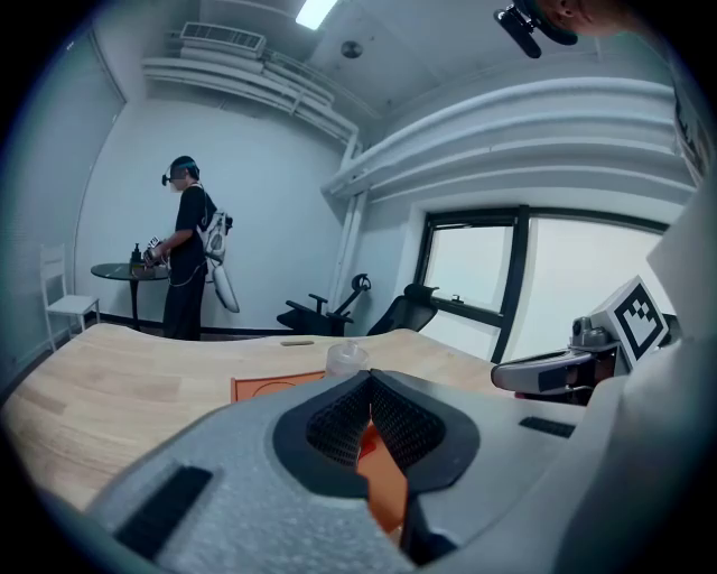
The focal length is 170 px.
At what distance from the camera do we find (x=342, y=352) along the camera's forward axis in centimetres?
25.3

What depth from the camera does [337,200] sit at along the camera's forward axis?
2.147m

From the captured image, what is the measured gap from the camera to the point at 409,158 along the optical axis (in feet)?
3.678

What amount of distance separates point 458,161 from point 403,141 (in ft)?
1.505

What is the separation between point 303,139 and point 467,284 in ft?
8.245

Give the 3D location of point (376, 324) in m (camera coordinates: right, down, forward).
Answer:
(0.119, 0.310, 1.401)

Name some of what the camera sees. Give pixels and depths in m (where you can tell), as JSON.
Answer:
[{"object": "person", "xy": [189, 264]}, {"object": "box", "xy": [269, 388], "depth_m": 0.220}, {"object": "jar", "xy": [347, 359], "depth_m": 0.238}]

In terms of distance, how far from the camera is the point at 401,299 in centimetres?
143.4

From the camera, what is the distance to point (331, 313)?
1.358m

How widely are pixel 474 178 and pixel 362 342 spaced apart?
55.42 inches

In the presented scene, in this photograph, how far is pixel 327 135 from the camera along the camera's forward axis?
1.844 meters

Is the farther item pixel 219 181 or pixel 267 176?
pixel 267 176

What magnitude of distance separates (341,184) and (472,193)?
150.6cm

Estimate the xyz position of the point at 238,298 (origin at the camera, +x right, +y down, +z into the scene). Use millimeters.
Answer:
(-1363, 121, 1608)

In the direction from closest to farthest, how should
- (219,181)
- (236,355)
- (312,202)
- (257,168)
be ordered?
1. (236,355)
2. (219,181)
3. (257,168)
4. (312,202)

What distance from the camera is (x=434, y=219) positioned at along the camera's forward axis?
5.142 feet

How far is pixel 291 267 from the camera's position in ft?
6.346

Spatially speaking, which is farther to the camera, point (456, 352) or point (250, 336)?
point (250, 336)
